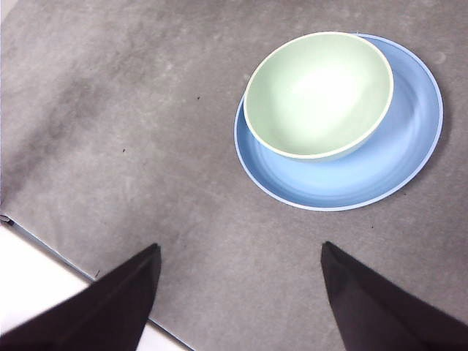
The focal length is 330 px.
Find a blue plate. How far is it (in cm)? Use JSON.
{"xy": [355, 180], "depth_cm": 32.1}
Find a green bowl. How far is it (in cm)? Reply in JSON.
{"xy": [319, 94], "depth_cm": 37.4}
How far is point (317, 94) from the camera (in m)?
0.38
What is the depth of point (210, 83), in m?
0.44
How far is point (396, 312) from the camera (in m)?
0.07
